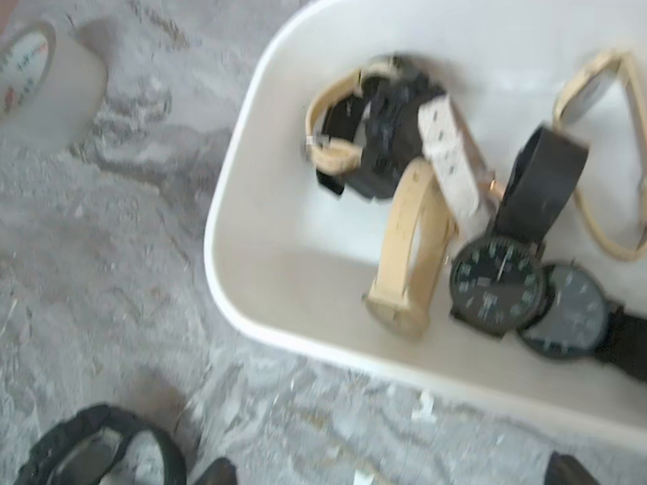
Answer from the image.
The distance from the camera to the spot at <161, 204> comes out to 359 mm.
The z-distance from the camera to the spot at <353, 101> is 255 mm.
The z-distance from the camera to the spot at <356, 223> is 257 mm.
